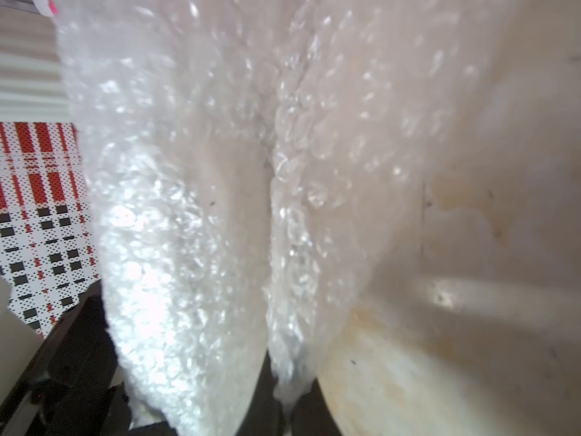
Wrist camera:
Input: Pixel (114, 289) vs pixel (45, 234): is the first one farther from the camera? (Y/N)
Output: N
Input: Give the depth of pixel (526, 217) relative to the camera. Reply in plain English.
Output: It's 2.4in away.
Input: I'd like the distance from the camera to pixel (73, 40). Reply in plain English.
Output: It's 2.6in away.
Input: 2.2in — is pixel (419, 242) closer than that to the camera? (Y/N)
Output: N
